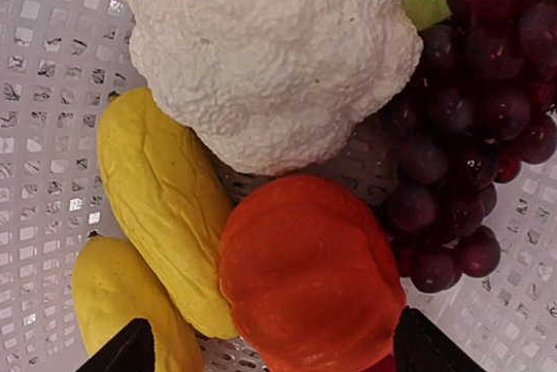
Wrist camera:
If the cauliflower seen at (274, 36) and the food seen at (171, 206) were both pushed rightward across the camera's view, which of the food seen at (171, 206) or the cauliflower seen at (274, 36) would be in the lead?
the cauliflower
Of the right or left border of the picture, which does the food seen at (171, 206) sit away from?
right
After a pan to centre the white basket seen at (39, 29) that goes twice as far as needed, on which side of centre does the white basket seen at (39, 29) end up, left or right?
right
